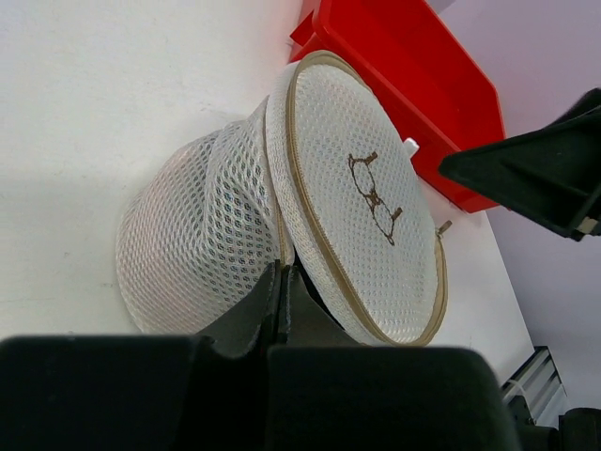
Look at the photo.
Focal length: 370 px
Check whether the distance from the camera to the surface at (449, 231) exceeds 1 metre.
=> no
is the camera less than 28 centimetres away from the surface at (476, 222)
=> no
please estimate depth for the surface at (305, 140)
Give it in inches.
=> ~6.2 inches
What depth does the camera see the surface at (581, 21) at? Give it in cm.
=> ~61.2 centimetres
